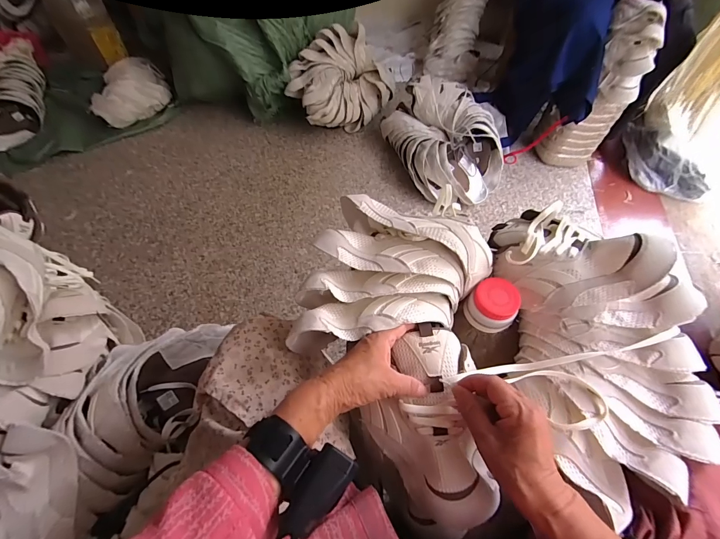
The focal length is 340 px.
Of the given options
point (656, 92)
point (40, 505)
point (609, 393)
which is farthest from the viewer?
point (656, 92)

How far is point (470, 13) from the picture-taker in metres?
1.357

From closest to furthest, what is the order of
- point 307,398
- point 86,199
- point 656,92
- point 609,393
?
point 307,398, point 609,393, point 656,92, point 86,199

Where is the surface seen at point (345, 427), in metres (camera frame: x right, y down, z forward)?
(-0.020, 0.218, 0.469)

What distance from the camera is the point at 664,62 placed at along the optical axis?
2.936 ft

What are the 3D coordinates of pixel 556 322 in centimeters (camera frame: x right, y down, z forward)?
(24.4, 6.6, 42.1)

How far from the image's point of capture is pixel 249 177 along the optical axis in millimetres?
1130

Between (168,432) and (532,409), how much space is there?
0.482m

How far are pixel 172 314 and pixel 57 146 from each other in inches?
31.82

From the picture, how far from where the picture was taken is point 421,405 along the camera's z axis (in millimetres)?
374

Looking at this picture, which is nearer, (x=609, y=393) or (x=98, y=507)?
(x=609, y=393)

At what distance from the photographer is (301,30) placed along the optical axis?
3.802ft

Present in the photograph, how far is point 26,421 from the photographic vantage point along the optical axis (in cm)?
44.0

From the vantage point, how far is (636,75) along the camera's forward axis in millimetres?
898

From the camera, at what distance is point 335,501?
35.5 cm

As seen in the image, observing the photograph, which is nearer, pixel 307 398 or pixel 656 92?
pixel 307 398

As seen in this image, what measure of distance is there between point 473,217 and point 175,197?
0.941m

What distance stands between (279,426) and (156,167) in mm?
1154

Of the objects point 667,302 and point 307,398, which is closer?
point 307,398

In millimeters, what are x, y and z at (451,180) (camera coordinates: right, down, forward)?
(272, -265, 1017)

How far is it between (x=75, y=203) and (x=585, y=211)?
62.99 inches

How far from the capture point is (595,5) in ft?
3.102

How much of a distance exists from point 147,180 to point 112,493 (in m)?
0.945
